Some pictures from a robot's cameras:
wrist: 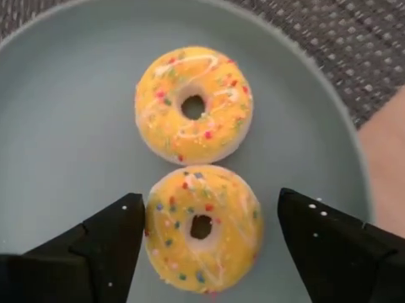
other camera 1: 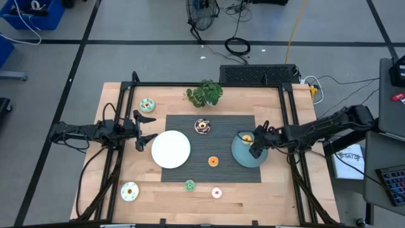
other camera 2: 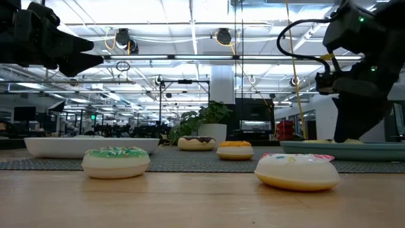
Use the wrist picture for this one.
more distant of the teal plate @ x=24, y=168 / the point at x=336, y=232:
teal plate @ x=24, y=168
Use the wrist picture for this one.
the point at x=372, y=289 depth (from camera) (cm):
6
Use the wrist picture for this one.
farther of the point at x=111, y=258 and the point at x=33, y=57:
point at x=33, y=57
